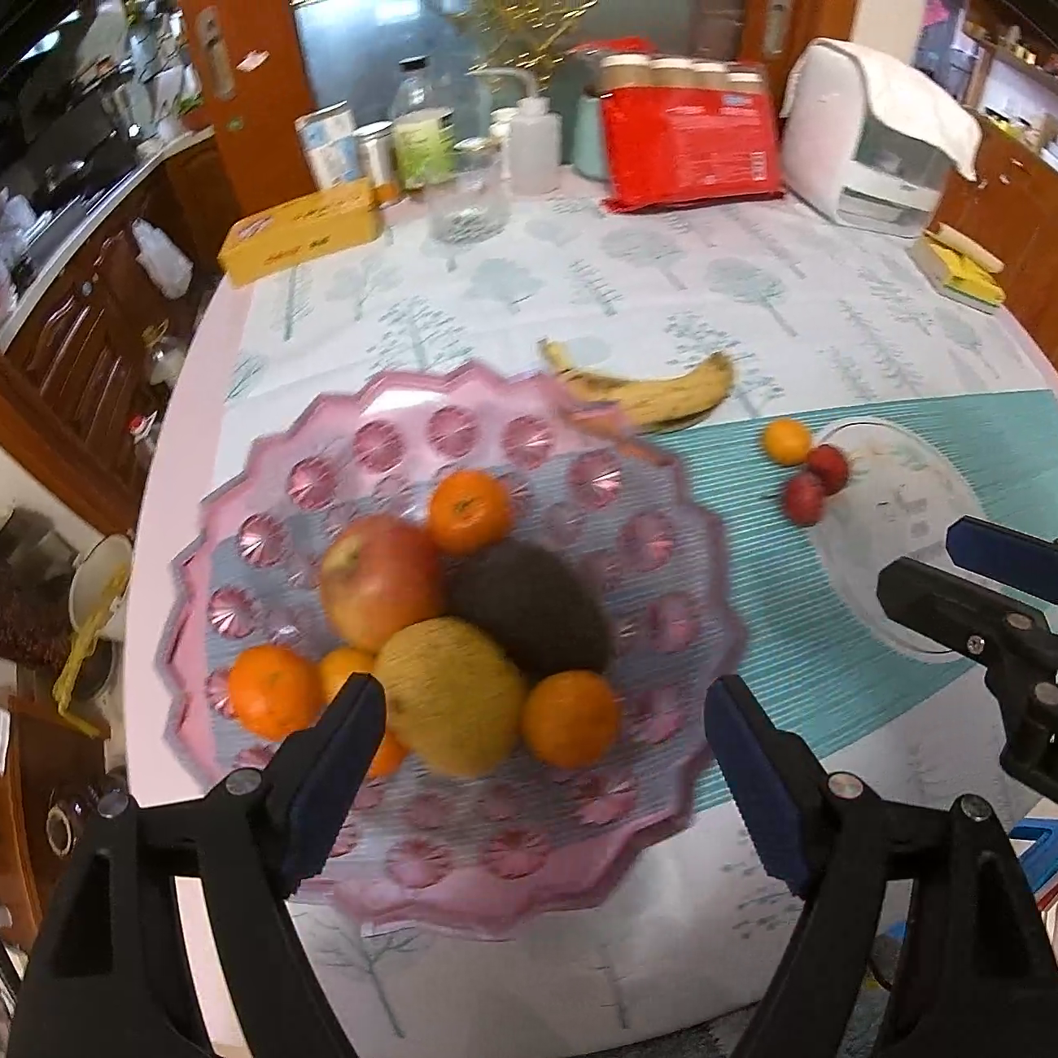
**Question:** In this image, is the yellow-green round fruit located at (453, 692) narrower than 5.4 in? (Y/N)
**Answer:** Y.

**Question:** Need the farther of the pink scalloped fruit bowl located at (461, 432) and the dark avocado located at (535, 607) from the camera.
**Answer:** pink scalloped fruit bowl

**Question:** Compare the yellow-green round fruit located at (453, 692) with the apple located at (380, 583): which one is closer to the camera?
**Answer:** yellow-green round fruit

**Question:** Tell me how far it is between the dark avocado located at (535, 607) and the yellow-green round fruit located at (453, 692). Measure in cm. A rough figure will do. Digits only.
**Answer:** 5

